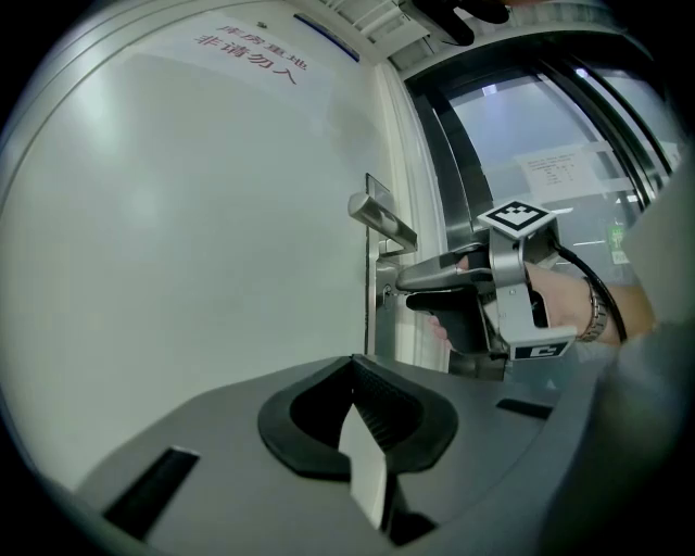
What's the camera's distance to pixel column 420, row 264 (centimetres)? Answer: 17.7 cm
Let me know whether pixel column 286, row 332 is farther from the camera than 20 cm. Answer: No
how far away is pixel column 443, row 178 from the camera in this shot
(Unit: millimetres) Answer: 543 mm
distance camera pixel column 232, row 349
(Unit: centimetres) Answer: 10.4 cm
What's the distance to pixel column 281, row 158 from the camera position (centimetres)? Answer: 14.3 cm
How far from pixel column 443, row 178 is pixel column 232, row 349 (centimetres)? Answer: 78.3 cm
